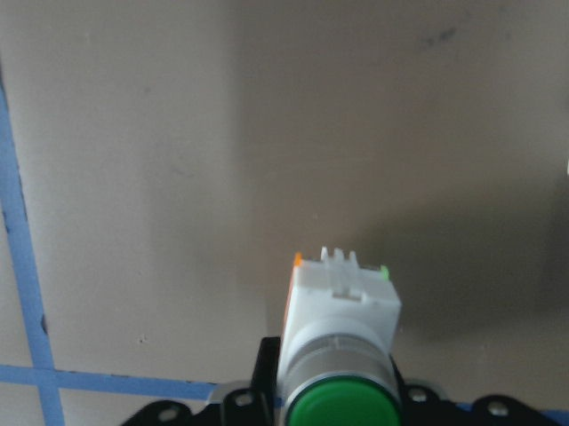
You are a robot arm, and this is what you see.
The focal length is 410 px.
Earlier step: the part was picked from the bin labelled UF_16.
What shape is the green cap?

Round, like a disc

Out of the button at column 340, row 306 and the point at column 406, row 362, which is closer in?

button at column 340, row 306

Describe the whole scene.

A white part with a metallic ring and a green cap sits between black gripper parts at the bottom of the view. Behind it is a scuffed grey-beige surface with soft shadows. Blue tape lines cross at the lower left.

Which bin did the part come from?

The part came from bin UF_16.

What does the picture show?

A white device with a round green cap is held at the bottom of the view, above a plain grey-beige surface marked with blue tape.

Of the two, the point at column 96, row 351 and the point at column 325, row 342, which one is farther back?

point at column 96, row 351

